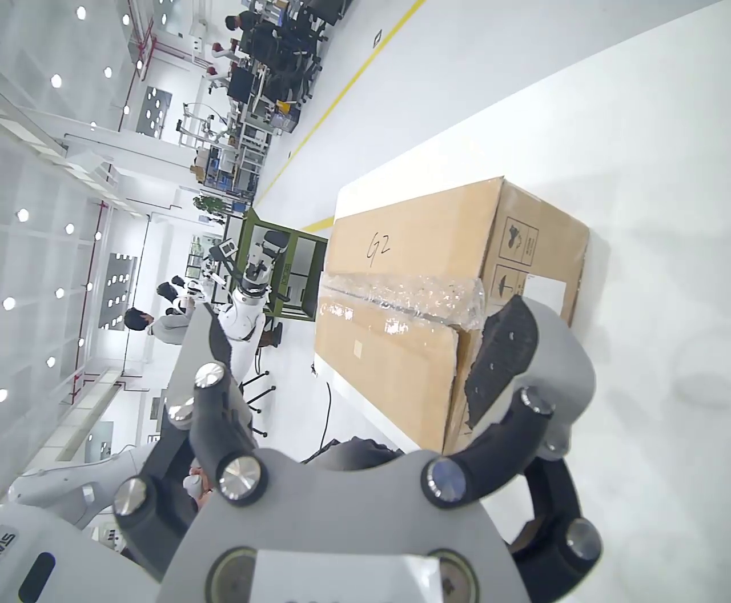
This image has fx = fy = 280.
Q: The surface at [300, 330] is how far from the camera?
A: Its depth is about 2.930 m.
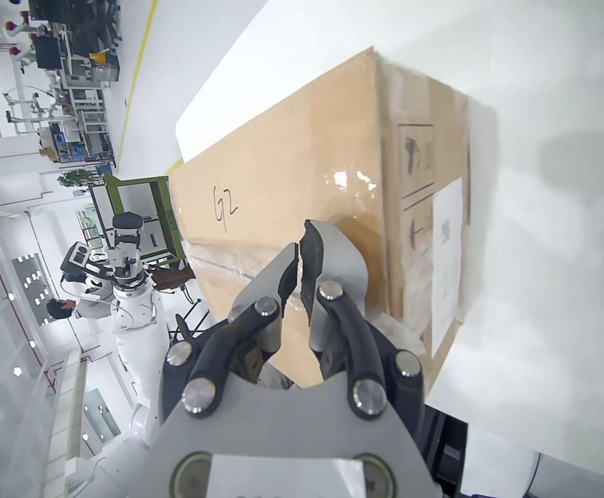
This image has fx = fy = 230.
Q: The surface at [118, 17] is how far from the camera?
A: Its depth is about 2.937 m.
